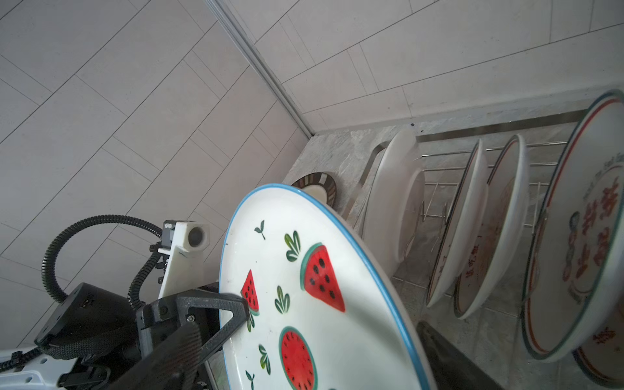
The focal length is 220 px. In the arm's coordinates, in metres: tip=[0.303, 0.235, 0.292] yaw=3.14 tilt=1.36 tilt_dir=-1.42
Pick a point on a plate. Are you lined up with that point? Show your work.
Plate: pixel (328, 332)
Going straight down, the gripper lands at: (338, 357)
Error right in the image: about -0.003 m
Error up in the image: about 0.012 m
Image right, in the arm's axes = (cos(yaw), sin(yaw)) = (cos(3.14), sin(3.14)) = (-1.000, 0.002)
Image up, in the arm's axes = (-sin(yaw), cos(yaw)) = (-0.002, -1.000)
Move = error right * image right + error up * image up = -0.003 * (-1.000, 0.002) + 0.012 * (-0.002, -1.000) = (0.003, -0.012) m
New position = tip + move = (0.303, 0.235) + (0.003, -0.012) = (0.306, 0.223) m
Length of the move = sqrt(0.003^2 + (-0.012)^2) = 0.012 m
Lined up (within 0.02 m)? 0.012 < 0.02, so yes
